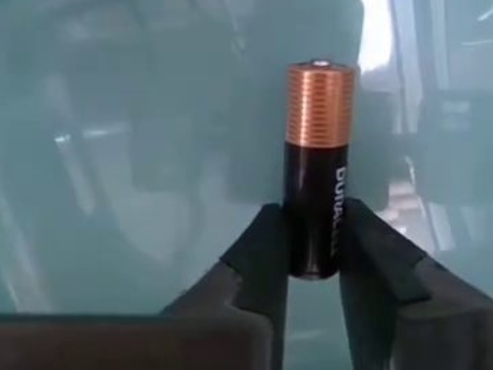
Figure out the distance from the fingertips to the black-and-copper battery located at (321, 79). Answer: Roughly 39 mm.
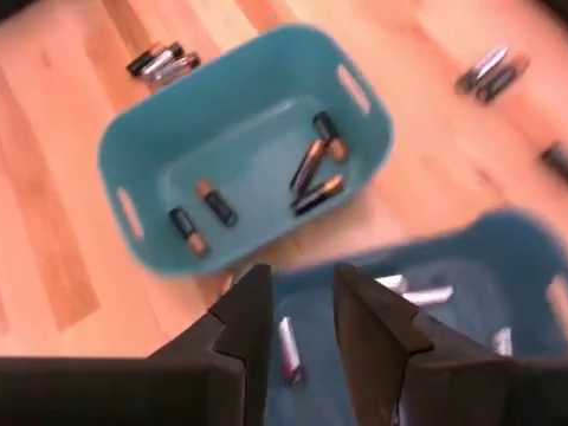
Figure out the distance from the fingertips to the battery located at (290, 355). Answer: Roughly 199 mm.
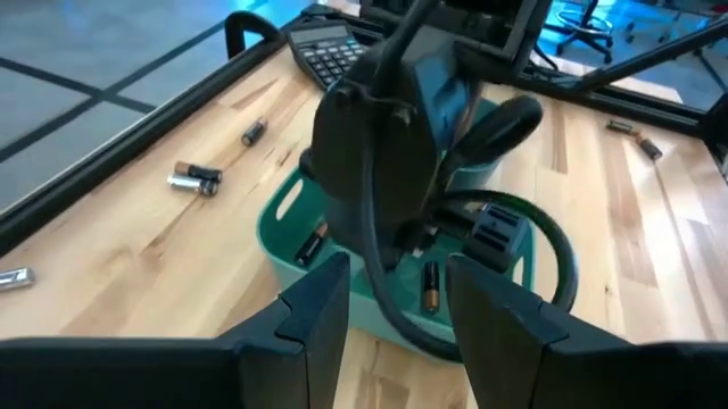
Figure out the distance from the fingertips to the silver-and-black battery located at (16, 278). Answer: Roughly 341 mm.
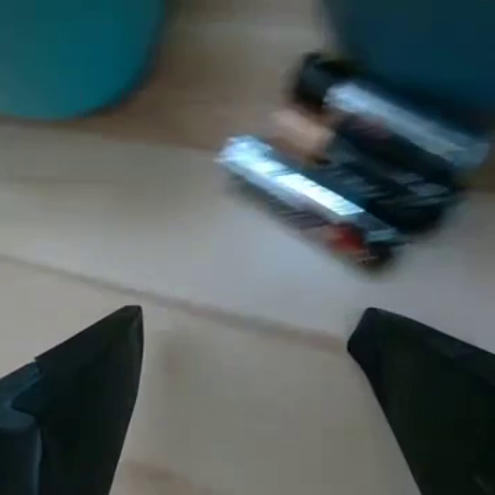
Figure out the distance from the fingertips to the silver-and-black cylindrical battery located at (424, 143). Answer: Roughly 55 mm.
